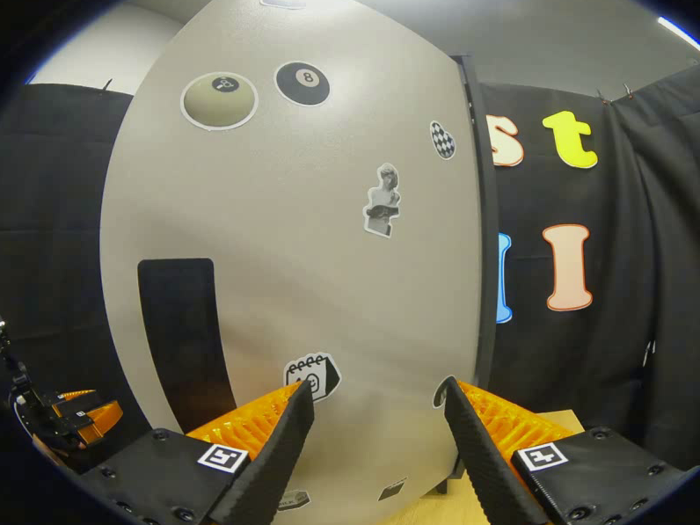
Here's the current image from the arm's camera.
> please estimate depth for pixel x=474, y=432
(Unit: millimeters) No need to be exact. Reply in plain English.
Maybe 86 millimeters.
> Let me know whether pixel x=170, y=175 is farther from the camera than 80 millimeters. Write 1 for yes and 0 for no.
1
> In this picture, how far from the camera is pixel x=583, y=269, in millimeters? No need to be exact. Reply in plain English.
Pixel x=583, y=269 sits about 658 millimeters away.
